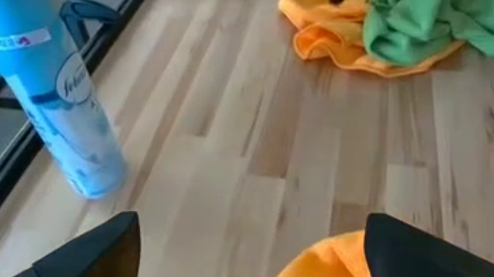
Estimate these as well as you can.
**Question:** Which way should the wrist camera pan, right or left, to push the green towel seen at (440, 2) out of the image soonest?
**Answer:** Left.

**Question:** To come at the pale blue spray bottle seen at (34, 54) from its side facing the gripper, should you approach it from its left or right, in the camera's view?
**Answer:** Right.

**Question:** Turned upside down by a half turn, would the image show the green towel seen at (440, 2) in its left half?
**Answer:** Yes.

